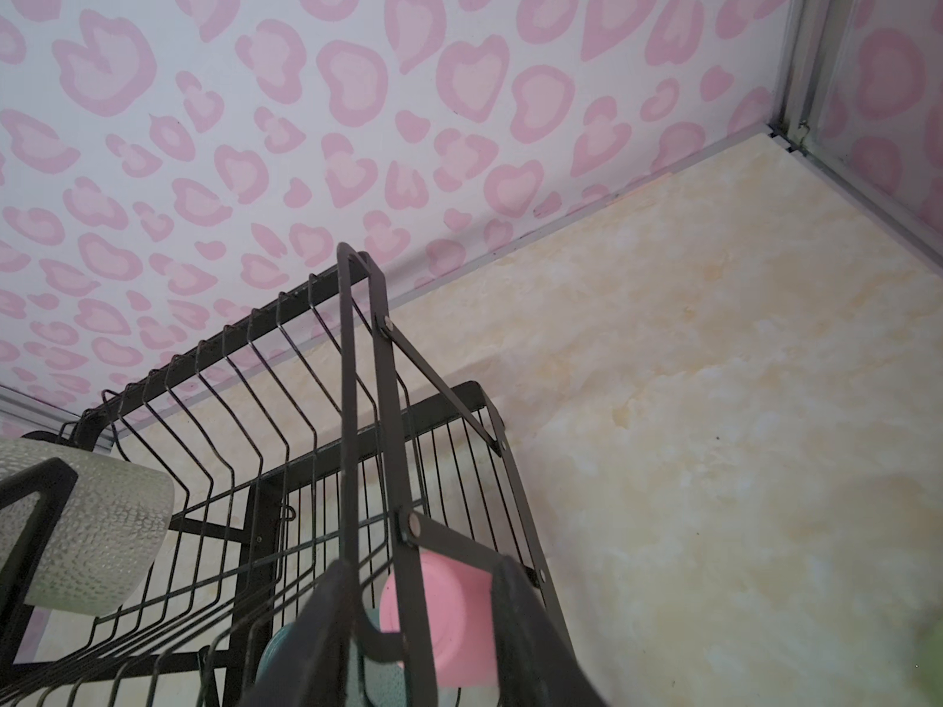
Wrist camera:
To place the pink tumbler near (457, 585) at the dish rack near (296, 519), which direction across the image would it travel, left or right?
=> left
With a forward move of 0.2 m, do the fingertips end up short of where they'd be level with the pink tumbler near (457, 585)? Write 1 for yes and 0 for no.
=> 0
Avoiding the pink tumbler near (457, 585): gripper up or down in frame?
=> up
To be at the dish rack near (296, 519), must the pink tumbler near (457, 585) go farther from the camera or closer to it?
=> farther
